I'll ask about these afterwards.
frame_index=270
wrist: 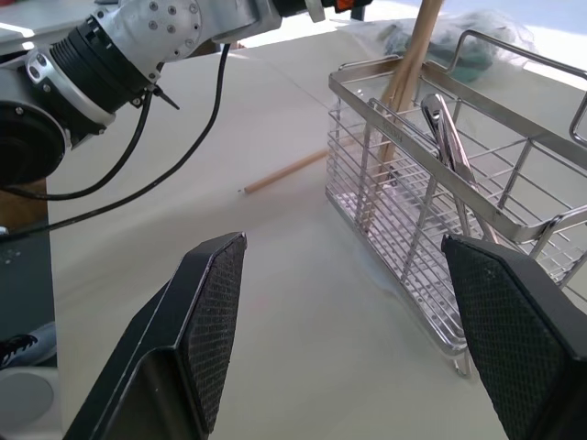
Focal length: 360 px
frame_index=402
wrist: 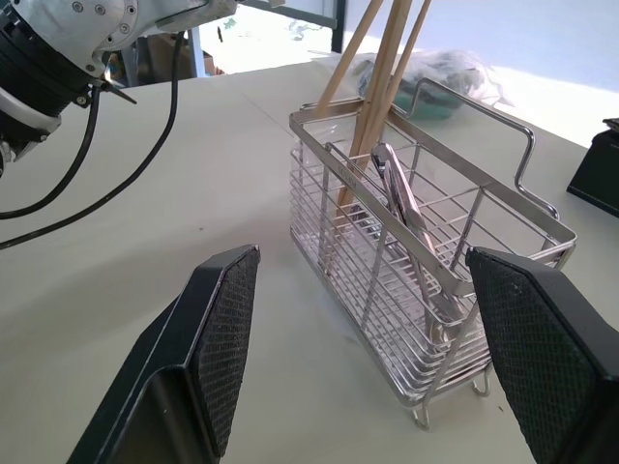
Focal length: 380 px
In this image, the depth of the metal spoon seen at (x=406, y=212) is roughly 231 mm.
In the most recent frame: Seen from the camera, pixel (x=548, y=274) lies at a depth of 74 mm.
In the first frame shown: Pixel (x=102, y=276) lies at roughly 322 mm from the camera.
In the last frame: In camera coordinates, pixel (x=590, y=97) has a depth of 695 mm.
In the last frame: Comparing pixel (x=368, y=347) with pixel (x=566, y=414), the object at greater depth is pixel (x=368, y=347).
